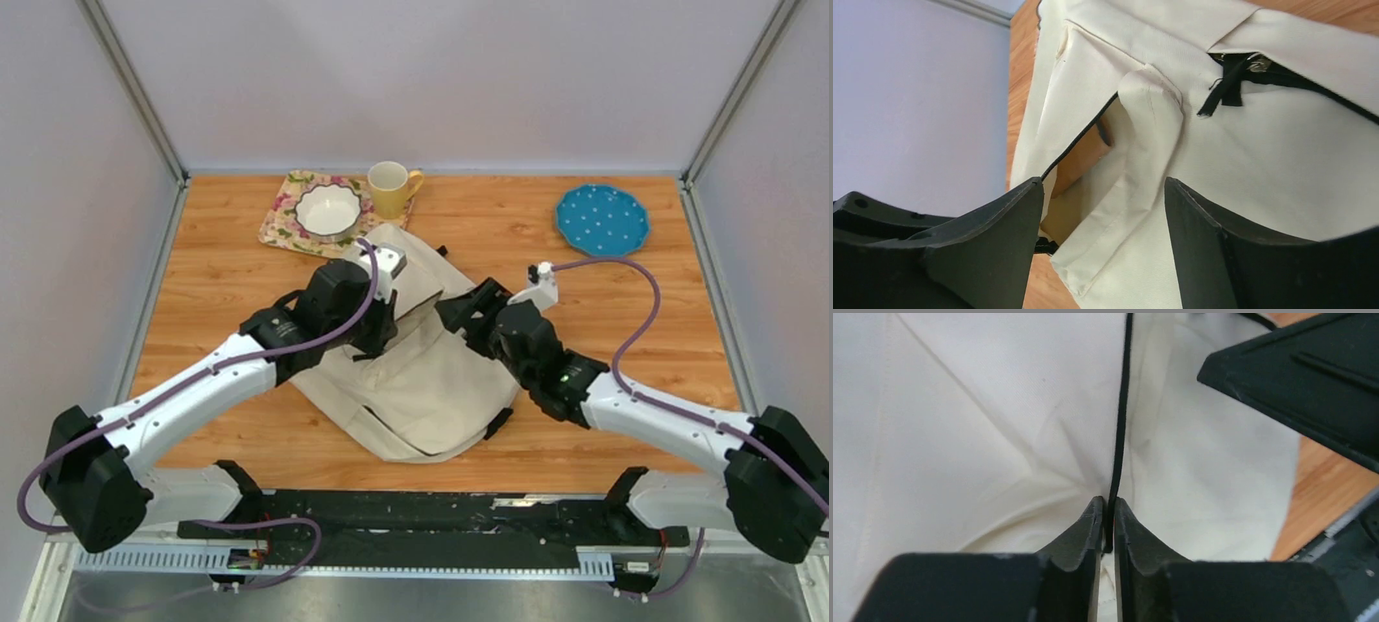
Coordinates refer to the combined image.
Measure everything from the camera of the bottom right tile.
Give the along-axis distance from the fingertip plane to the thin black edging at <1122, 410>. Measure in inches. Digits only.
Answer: 3.7
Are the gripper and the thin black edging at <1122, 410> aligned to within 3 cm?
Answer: Yes.
